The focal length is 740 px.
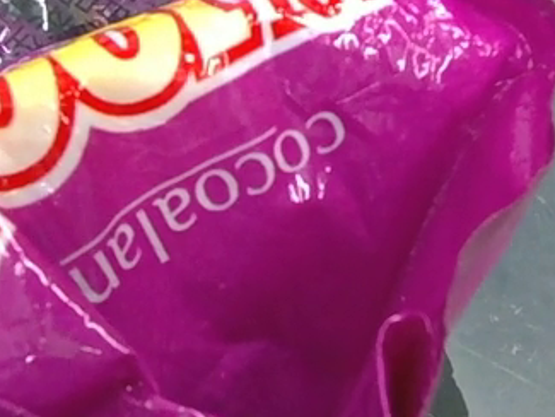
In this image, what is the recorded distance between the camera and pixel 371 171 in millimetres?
74

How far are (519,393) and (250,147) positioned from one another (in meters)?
0.402

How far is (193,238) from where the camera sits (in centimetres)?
7.0

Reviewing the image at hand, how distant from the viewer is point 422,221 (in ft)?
0.249

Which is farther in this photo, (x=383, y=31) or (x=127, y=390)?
(x=383, y=31)

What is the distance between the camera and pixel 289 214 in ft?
0.238

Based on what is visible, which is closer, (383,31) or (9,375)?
(9,375)

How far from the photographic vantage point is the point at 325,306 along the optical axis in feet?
0.238

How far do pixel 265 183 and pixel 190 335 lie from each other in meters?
0.016

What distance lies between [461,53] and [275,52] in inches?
0.82

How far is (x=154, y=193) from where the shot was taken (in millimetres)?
68

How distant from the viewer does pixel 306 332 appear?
0.236 ft

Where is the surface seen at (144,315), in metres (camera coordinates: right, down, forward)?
(-0.012, 0.010, 0.066)

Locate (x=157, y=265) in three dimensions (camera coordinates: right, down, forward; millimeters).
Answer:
(-11, 5, 68)

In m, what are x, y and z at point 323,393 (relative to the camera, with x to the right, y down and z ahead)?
(0.005, 0.018, 0.071)

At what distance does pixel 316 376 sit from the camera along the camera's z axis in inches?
2.81

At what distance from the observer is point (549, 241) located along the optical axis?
49.6 centimetres

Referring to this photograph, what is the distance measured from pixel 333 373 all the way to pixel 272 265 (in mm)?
12

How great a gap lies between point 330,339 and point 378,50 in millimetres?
30
